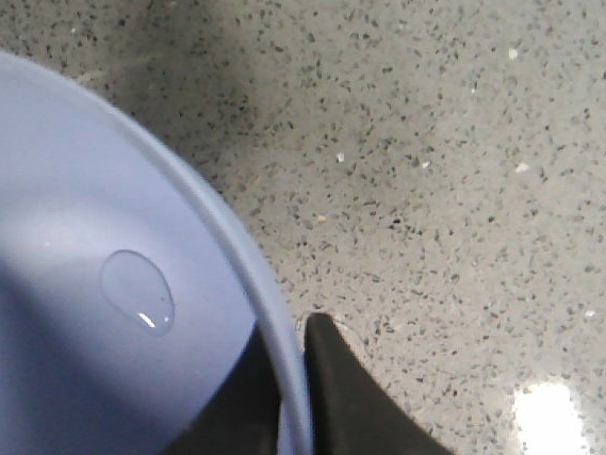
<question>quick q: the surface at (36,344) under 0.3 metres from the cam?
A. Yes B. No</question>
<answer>A. Yes</answer>
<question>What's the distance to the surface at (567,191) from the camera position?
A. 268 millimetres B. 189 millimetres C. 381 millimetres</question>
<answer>B. 189 millimetres</answer>
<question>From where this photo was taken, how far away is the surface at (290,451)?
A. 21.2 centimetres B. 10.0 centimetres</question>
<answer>B. 10.0 centimetres</answer>
